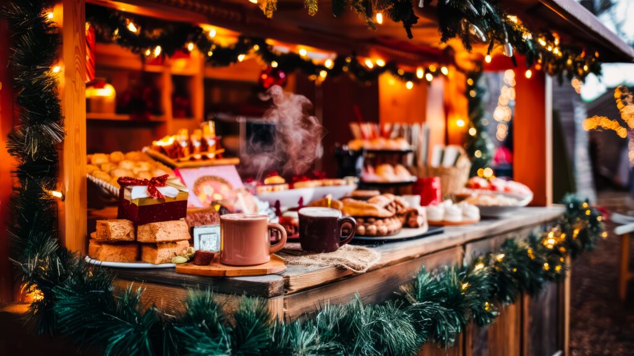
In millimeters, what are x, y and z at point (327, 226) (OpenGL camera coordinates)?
(36, -164, -1965)

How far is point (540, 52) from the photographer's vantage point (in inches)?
107

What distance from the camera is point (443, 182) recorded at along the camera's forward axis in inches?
145

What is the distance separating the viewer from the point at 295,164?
2.94m

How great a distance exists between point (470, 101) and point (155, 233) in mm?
3224

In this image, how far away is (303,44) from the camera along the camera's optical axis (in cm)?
366

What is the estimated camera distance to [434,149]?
389 cm

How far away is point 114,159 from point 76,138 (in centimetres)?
47

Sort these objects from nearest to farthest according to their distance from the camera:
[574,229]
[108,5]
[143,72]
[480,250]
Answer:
[108,5]
[480,250]
[574,229]
[143,72]

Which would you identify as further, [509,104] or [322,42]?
[509,104]

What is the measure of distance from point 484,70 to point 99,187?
10.3 feet

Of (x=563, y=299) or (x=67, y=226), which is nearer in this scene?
(x=67, y=226)

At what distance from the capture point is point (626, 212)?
1147cm

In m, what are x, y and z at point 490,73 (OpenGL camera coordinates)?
(2.83, 1.71, -9.52)

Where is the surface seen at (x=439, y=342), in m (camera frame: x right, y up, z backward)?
(0.48, -0.64, -2.27)

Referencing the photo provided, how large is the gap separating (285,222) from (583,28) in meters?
1.69

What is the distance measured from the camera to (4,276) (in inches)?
79.5

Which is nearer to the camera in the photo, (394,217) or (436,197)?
(394,217)

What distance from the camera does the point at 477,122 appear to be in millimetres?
4590

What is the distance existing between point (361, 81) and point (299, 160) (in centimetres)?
172

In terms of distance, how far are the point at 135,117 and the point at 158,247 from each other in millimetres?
4301

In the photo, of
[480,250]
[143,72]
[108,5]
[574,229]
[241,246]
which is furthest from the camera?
[143,72]

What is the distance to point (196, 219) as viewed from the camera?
2.10 m
